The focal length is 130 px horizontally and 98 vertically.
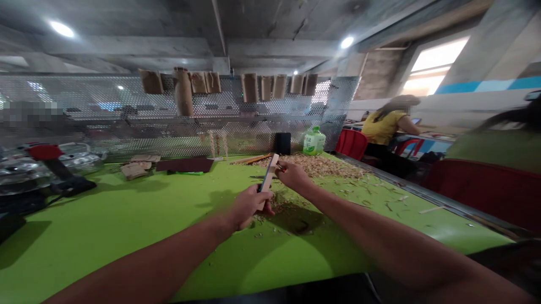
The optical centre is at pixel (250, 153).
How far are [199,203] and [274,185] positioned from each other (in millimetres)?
252

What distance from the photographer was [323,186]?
45.9 cm

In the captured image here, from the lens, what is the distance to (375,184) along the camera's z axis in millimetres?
466

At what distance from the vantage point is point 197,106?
7023mm

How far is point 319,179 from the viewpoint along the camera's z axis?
506 millimetres

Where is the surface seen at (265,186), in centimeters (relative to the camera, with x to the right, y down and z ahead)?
(3.7, 10.8, 33.5)

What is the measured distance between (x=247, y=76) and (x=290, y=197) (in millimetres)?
639

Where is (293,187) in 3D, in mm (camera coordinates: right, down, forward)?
(107, 110, 341)

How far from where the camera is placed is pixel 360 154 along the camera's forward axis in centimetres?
153.4

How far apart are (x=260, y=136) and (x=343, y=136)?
1.43 meters

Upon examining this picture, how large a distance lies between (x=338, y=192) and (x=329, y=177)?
102 mm

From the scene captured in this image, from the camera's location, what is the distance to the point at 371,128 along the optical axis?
1.53 m

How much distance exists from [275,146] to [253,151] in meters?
0.14

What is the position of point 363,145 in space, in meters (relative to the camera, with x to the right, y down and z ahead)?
(1.239, -0.129, 1.477)

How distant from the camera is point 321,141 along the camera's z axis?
2.286 ft

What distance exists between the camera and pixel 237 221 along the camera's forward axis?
0.822ft

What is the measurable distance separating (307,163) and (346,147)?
1384 millimetres

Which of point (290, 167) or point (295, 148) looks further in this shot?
point (295, 148)

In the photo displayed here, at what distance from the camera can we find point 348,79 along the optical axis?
25.47 inches
